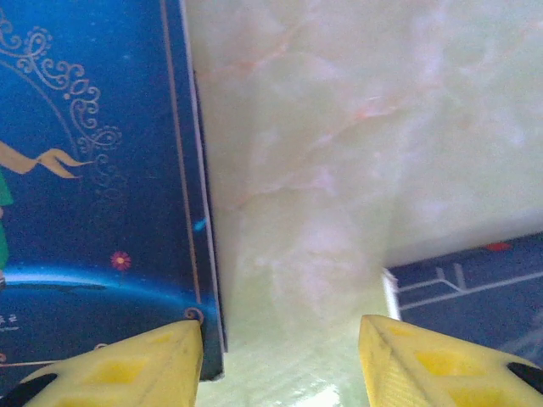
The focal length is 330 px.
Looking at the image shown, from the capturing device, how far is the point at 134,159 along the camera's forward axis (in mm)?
96

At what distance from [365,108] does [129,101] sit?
0.227ft

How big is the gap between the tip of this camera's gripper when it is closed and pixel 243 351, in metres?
0.02

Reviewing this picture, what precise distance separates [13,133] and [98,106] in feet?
0.08

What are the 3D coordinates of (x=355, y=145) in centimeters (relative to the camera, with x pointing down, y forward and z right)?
(-1.8, 10.1, 2.5)

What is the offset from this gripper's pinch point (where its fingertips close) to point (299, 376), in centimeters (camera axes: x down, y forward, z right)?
(2.1, 1.7, 0.7)

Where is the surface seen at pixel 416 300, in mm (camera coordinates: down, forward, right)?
(30, 101, 44)

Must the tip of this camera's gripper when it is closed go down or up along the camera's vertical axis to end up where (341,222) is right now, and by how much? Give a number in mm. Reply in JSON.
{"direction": "up", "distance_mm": 31}

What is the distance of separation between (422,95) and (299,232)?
0.185 feet

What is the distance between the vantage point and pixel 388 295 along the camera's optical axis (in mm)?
106

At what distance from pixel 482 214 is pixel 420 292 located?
0.106 feet

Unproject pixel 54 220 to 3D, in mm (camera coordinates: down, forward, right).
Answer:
(5, 96, -65)

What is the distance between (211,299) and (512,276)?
0.307ft

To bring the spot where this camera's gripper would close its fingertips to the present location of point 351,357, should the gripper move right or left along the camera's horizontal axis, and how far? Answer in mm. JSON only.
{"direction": "right", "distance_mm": 24}

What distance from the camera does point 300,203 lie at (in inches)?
4.06

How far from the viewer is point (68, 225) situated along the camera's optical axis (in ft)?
0.32

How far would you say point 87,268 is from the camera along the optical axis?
99mm

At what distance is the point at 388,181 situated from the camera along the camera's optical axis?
103 mm

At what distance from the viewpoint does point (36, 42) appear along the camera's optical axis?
0.09 m

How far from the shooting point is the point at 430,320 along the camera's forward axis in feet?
0.33

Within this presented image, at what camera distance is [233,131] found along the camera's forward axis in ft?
0.33
